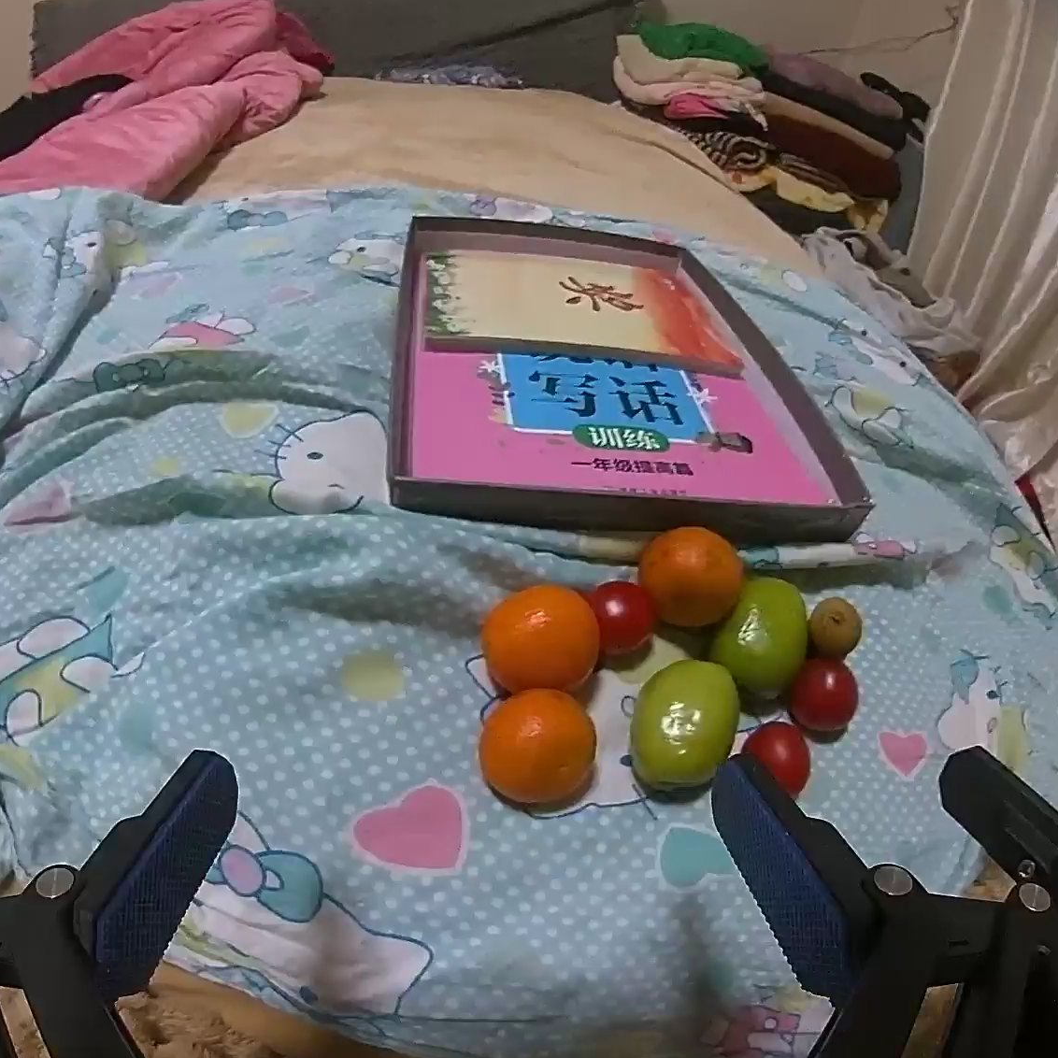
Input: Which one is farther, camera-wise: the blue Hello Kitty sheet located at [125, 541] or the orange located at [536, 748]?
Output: I think the blue Hello Kitty sheet.
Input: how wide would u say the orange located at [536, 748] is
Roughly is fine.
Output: That'd be about 37 millimetres.
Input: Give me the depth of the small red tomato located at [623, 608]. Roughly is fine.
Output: Its depth is about 211 millimetres.
